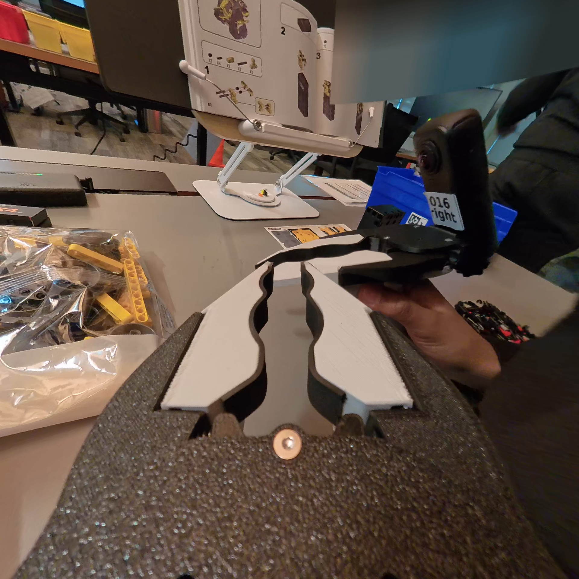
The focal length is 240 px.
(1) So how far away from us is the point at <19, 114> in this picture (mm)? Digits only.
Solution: 2580
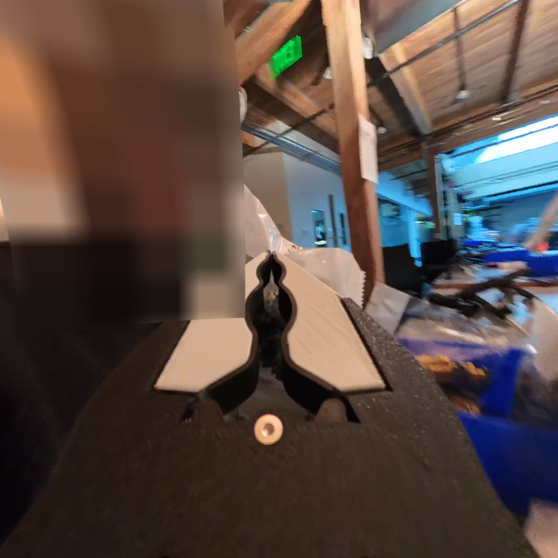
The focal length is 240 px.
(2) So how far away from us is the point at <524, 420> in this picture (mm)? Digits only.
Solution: 250
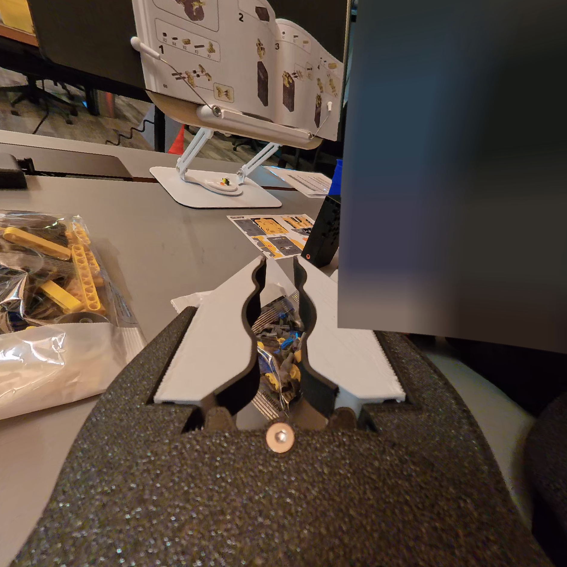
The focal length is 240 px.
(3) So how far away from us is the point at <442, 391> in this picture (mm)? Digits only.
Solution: 65
